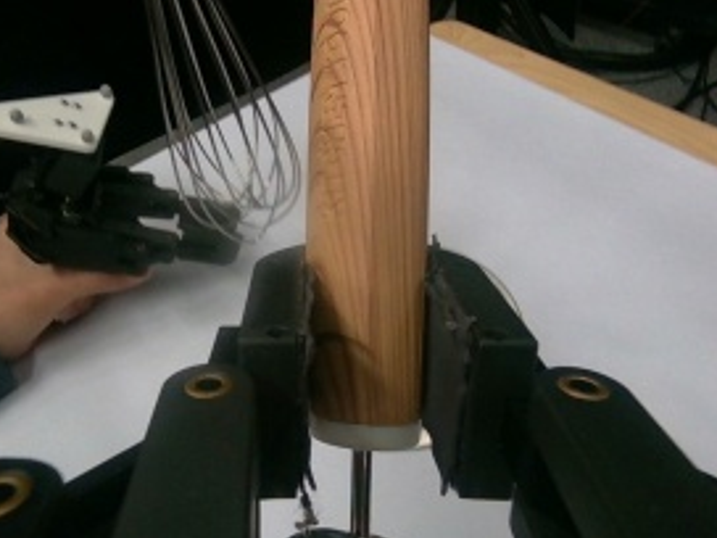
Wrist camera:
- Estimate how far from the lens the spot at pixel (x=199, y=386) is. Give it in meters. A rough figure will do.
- Approximately 0.07 m.
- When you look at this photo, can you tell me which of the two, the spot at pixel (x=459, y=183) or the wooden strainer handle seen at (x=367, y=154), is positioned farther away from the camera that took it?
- Probably the spot at pixel (x=459, y=183).
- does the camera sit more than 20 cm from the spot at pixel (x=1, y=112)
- Yes.
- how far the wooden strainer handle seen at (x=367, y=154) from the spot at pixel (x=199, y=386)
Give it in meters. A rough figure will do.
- They're about 0.05 m apart.
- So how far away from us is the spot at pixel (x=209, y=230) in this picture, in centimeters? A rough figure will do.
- I'd say 36 cm.
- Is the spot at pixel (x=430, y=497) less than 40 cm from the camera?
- Yes.
